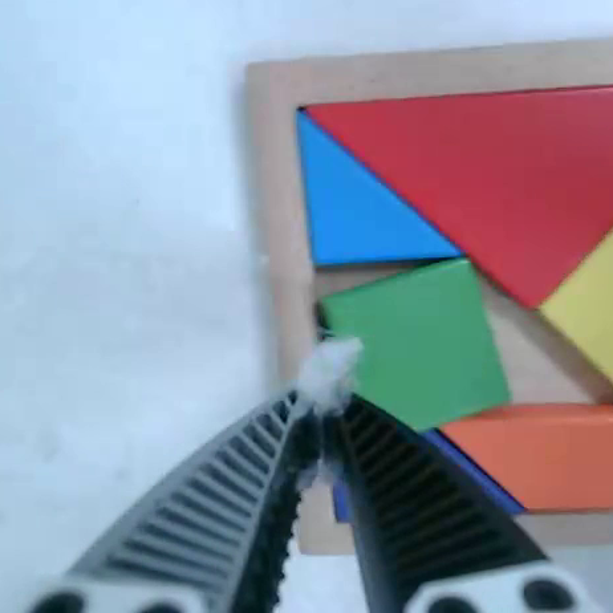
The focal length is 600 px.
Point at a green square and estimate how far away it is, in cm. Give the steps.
Position in the image: (429, 368)
Opposite edges: (395, 277), (439, 425)
Apparent size = sqrt((439 - 395)**2 + (425 - 277)**2) = 154 px
Actual size ~ 3.9 cm
Distance = focal length * actual size / apparent size = 600 * 3.9 / 154 = 15.2 cm
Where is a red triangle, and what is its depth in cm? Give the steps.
Position in the image: (523, 175)
Opposite edges: (526, 92), (539, 303)
Apparent size = sqrt((539 - 526)**2 + (303 - 92)**2) = 211 px
Actual size ~ 4.8 cm
Distance = focal length * actual size / apparent size = 600 * 4.8 / 211 = 13.6 cm
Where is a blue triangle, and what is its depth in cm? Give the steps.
Position in the image: (361, 224)
Opposite edges: (313, 257), (380, 182)
Apparent size = sqrt((380 - 313)**2 + (257 - 182)**2) = 101 px
Actual size ~ 2.4 cm
Distance = focal length * actual size / apparent size = 600 * 2.4 / 101 = 14.3 cm
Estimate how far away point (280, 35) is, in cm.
13.8
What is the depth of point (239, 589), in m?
0.08
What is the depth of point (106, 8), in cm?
13.7
